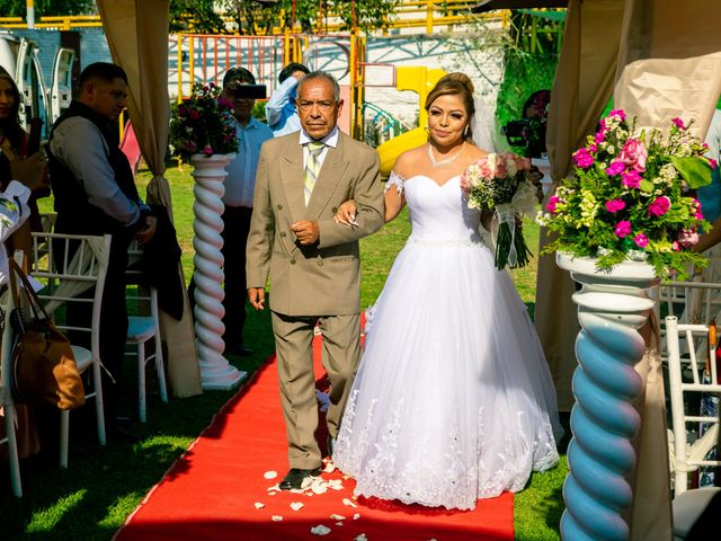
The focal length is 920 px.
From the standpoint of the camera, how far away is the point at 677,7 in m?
3.25

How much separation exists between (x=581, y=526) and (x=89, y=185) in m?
3.44

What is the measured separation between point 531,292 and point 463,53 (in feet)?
44.9

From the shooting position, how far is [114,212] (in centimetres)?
534

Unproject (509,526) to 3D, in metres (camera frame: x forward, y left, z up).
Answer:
(4.37, -0.71, -1.22)

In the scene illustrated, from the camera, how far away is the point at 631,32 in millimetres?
3293

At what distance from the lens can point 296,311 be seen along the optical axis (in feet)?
15.6

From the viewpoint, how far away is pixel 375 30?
24812mm

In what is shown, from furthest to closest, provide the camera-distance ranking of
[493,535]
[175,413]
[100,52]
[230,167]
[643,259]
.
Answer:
[100,52]
[230,167]
[175,413]
[493,535]
[643,259]

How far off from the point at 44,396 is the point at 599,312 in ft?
8.68

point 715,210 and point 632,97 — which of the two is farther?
point 715,210

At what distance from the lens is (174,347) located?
624 cm

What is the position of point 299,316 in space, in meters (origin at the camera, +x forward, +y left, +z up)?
(4.77, 0.32, -0.24)

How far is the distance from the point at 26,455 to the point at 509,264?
270 cm

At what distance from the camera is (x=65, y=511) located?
14.6ft

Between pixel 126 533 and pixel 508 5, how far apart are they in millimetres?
4515

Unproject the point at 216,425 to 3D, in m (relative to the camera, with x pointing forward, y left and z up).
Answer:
(5.78, 0.90, -0.97)

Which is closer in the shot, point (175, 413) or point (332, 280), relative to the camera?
point (332, 280)

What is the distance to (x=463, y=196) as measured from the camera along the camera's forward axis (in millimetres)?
4914

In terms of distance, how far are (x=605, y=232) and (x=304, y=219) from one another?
2183 mm

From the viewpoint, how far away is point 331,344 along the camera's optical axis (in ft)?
16.0

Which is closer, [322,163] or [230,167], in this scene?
[322,163]

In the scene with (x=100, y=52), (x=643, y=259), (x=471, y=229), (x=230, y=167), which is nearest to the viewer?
(x=643, y=259)
